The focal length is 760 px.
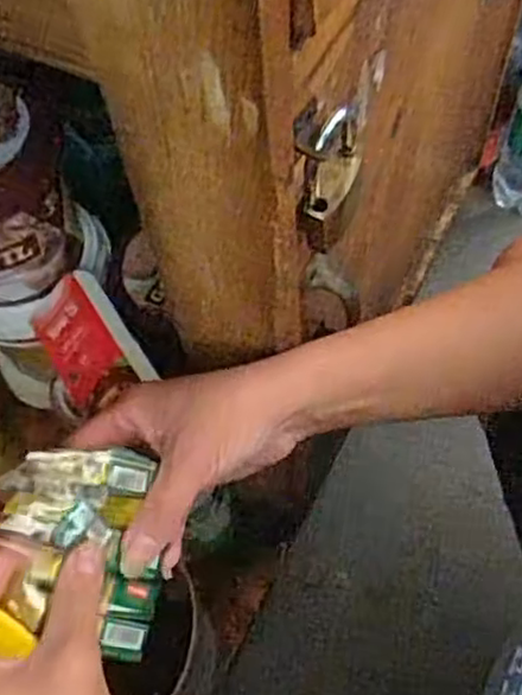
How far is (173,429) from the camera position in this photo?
40.7 cm

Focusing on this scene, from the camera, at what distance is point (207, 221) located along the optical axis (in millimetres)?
366

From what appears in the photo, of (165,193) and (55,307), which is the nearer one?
(165,193)

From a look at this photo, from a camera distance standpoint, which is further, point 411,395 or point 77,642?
point 411,395

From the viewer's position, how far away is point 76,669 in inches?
12.78

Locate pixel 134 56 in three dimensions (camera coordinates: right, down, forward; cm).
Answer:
(-4.7, -10.9, 29.2)

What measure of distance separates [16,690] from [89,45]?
0.842ft

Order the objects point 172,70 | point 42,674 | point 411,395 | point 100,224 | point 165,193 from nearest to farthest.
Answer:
point 172,70 < point 42,674 < point 165,193 < point 411,395 < point 100,224

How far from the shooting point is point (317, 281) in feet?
1.52

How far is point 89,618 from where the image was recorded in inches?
13.54

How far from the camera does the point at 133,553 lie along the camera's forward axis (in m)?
0.38

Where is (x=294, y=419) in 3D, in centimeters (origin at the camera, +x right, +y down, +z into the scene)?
(1.9, 4.0, 42.5)

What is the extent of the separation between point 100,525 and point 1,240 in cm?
23.3

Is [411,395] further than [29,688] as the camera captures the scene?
Yes

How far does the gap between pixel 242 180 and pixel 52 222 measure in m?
0.27

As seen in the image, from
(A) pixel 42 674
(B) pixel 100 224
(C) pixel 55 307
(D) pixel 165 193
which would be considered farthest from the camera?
(B) pixel 100 224

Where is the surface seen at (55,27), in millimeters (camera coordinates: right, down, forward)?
(-78, -122, 300)

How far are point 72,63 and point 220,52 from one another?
3.05 inches

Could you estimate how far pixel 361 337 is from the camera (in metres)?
0.44

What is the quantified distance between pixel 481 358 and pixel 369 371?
0.07 metres

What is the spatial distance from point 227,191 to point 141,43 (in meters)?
0.07

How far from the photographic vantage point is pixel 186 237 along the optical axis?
389 millimetres

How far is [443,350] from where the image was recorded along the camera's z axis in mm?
441
